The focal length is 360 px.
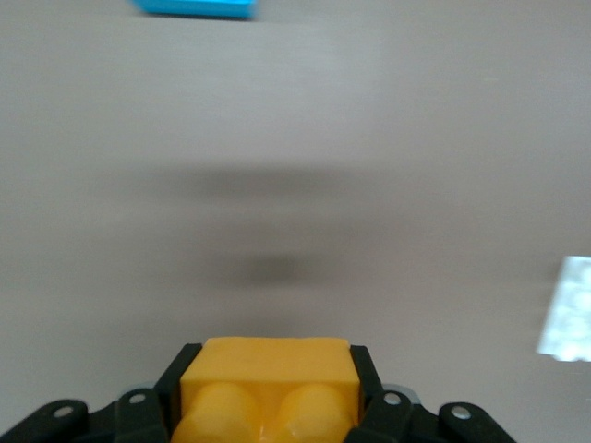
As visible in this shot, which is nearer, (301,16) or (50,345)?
(301,16)

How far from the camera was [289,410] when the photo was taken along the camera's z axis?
114mm

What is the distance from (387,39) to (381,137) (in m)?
0.086

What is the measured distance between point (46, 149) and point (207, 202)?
152 mm

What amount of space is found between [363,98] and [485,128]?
12.6cm

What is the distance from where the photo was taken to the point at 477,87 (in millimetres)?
336

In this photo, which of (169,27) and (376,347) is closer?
(169,27)

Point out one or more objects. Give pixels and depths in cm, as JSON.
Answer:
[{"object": "yellow block", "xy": [269, 373], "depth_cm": 12.6}]

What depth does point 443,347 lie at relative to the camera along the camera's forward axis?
42.2 cm

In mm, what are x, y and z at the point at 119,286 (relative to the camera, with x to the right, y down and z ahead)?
(-187, 64, 372)

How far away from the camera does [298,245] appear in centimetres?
37.2

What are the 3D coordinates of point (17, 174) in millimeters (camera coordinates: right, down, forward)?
(-263, -47, 332)

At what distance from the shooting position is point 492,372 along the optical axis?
1.438 feet

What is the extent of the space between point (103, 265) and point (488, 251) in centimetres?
40.8

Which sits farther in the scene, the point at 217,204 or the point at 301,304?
the point at 301,304

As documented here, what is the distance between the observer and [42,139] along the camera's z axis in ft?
1.064

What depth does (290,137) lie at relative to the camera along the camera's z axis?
0.339 metres

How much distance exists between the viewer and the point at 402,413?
0.104 meters
